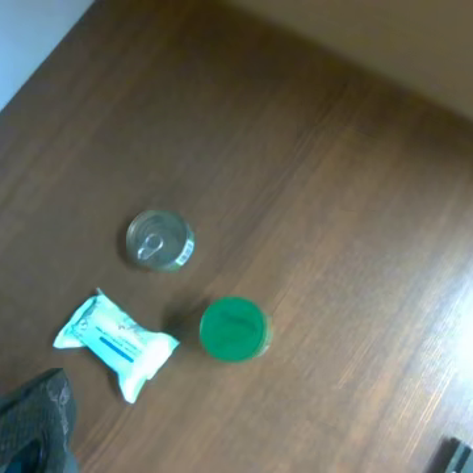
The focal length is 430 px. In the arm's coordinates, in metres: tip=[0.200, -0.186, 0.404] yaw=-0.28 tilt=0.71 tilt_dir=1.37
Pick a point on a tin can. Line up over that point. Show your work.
Tin can: at (160, 237)
Where the gripper would land: (315, 365)
Gap right in the picture ≈ -0.184 m
Gap up in the picture ≈ 0.147 m
Picture right, in the arm's axes = (cos(yaw), sin(yaw)) = (cos(-0.28), sin(-0.28)) = (0.961, -0.276)
Picture up, in the arm's axes = (-sin(yaw), cos(yaw)) = (0.276, 0.961)
Move = gap right * picture right + gap up * picture up = -0.184 * (0.961, -0.276) + 0.147 * (0.276, 0.961) = (-0.136, 0.192) m
Target = tip + move = (0.200, -0.186) + (-0.136, 0.192) = (0.064, 0.006) m
Length of the move = sqrt((-0.136)^2 + 0.192^2) = 0.235 m
Already lined up (within 0.02 m)? 0.235 >= 0.02, so no
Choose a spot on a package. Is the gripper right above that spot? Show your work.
Package: at (134, 350)
Where the gripper would land: (315, 365)
Gap right in the picture ≈ -0.202 m
Gap up in the picture ≈ 0.015 m
Picture right, in the arm's axes = (cos(yaw), sin(yaw)) = (cos(-0.28), sin(-0.28)) = (0.961, -0.276)
Picture up, in the arm's axes = (-sin(yaw), cos(yaw)) = (0.276, 0.961)
Move = gap right * picture right + gap up * picture up = -0.202 * (0.961, -0.276) + 0.015 * (0.276, 0.961) = (-0.190, 0.070) m
Target = tip + move = (0.200, -0.186) + (-0.190, 0.070) = (0.010, -0.116) m
Length of the move = sqrt((-0.190)^2 + 0.070^2) = 0.202 m
Lined up (within 0.02 m)? 0.202 >= 0.02, so no
